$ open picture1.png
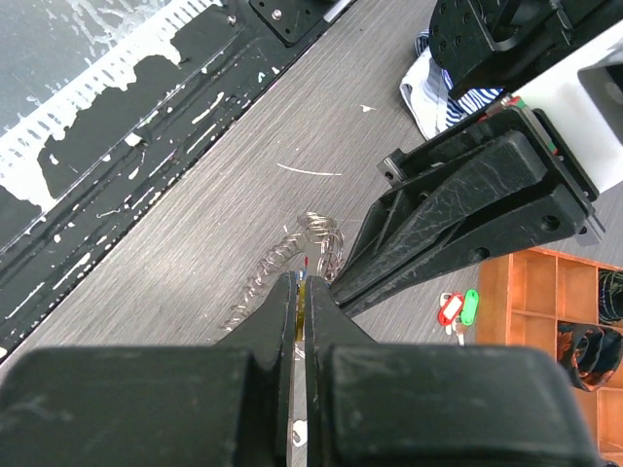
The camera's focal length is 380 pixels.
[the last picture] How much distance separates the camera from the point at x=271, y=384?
6.6 centimetres
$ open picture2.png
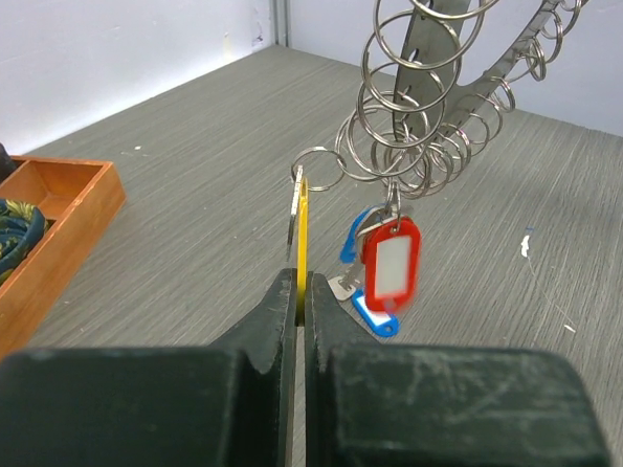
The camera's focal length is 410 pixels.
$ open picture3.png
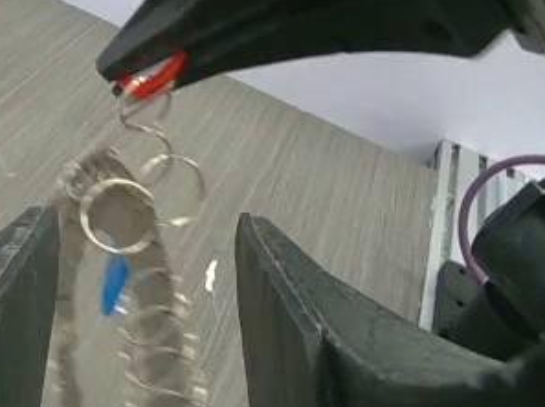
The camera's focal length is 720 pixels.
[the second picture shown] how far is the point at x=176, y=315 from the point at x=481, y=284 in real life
25.7 centimetres
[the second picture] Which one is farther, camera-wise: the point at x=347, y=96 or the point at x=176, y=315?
The point at x=347, y=96
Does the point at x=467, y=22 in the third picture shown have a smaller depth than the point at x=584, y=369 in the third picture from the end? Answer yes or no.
Yes
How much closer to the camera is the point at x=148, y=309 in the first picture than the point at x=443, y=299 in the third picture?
22.6 centimetres
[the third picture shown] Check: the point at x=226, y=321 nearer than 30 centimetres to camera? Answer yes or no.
No
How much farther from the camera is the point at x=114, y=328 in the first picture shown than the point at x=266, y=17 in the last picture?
14.8 centimetres
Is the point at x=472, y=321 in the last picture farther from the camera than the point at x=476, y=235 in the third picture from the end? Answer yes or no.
Yes
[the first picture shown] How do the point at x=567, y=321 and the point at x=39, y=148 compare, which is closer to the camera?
The point at x=39, y=148
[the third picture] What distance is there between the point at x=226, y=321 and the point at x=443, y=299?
18.3 centimetres
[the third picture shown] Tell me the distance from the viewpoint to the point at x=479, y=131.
79.8 centimetres
